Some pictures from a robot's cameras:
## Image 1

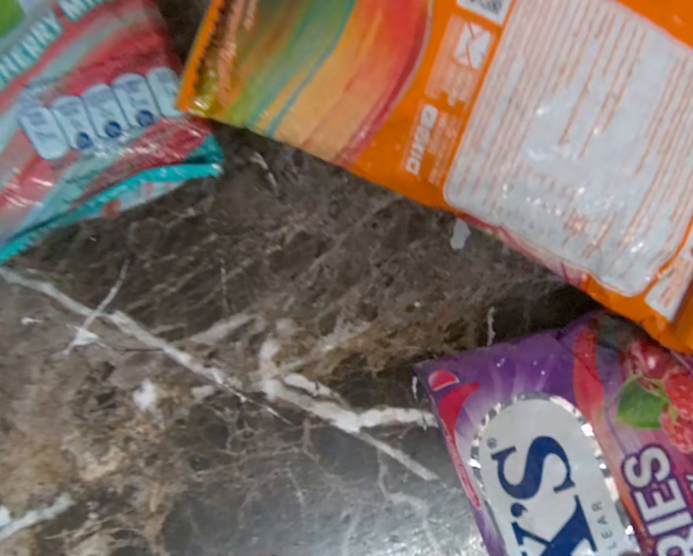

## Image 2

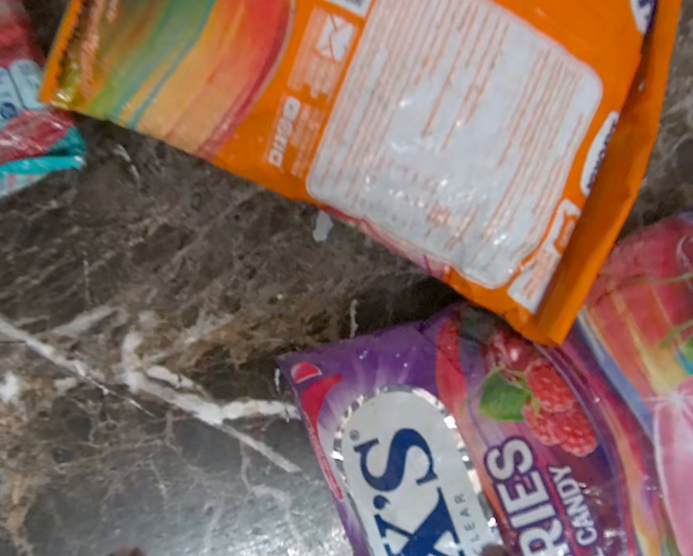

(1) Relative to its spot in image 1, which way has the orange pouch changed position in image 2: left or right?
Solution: left
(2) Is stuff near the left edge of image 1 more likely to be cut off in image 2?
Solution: yes
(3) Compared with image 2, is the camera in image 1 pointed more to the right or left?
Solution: left
